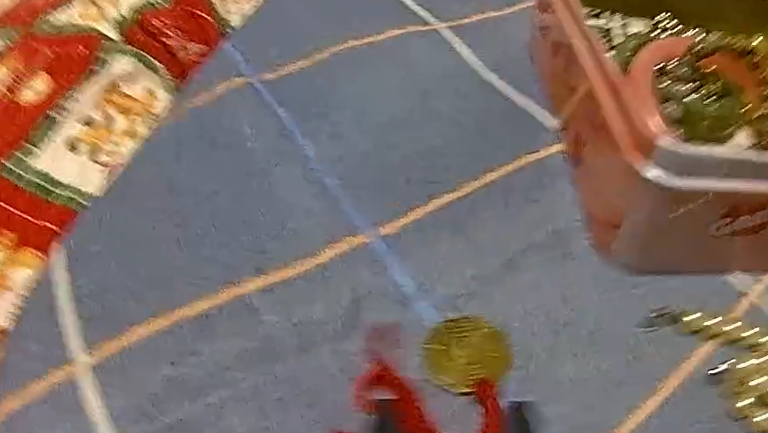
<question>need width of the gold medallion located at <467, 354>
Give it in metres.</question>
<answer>0.024 metres</answer>
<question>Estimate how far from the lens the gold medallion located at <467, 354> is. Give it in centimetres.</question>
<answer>13.8 centimetres</answer>
